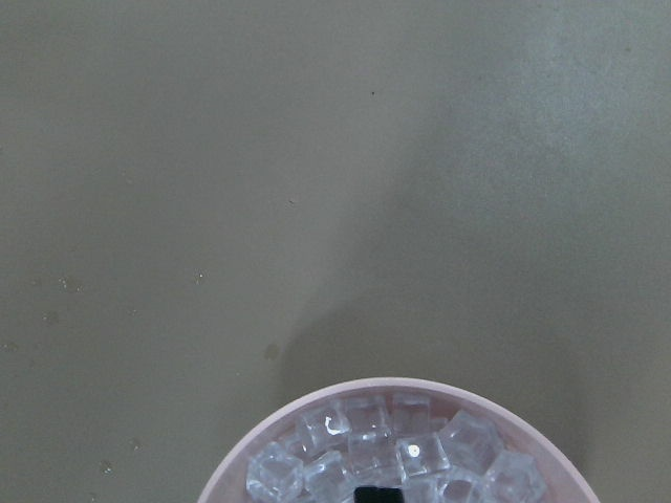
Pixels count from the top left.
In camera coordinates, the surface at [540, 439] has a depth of 213 mm.
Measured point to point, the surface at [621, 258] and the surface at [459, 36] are 186 mm apart.
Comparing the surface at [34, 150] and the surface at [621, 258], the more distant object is the surface at [34, 150].
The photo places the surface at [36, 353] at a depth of 340 mm.
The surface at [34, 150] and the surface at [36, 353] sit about 150 mm from each other.
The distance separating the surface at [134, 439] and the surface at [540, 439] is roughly 257 mm.
